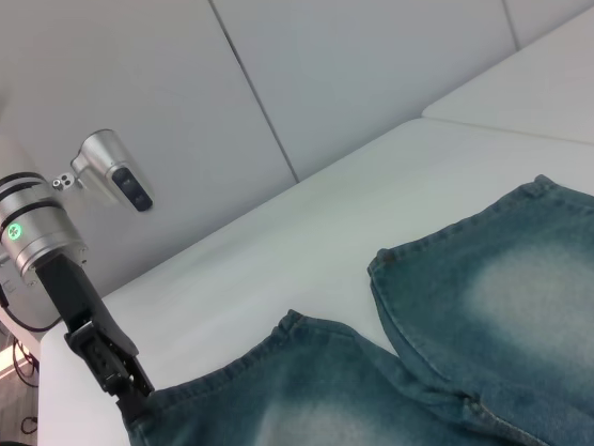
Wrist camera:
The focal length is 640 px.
Question: Find the distance between the surface at (x=96, y=9) and the camera.
Answer: That's 76.6 cm.

Question: Need depth of the surface at (x=430, y=377) from the camera.
Answer: The surface at (x=430, y=377) sits about 42.5 cm away.

Question: Depth of the surface at (x=584, y=37) from the viewer?
Answer: I'd estimate 89.7 cm.

Question: What's the distance to the surface at (x=412, y=302) from the camera position?
Answer: Close to 52.8 cm.

